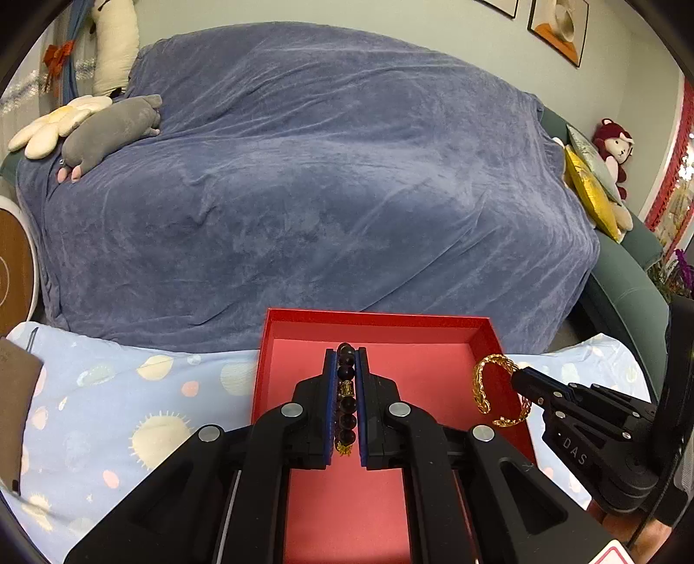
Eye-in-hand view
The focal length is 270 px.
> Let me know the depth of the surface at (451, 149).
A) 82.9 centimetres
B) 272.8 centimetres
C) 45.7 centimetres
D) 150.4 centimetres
A)
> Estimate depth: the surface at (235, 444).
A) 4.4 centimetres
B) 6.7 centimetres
B)
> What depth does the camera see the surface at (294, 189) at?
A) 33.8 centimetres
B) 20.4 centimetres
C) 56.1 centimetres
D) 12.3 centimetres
C)
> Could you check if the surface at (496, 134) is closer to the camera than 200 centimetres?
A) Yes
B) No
A)
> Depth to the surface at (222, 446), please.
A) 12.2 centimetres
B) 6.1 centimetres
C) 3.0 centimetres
B)
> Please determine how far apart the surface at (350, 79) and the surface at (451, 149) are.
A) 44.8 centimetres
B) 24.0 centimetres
A)
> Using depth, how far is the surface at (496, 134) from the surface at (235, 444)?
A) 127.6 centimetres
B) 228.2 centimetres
A)
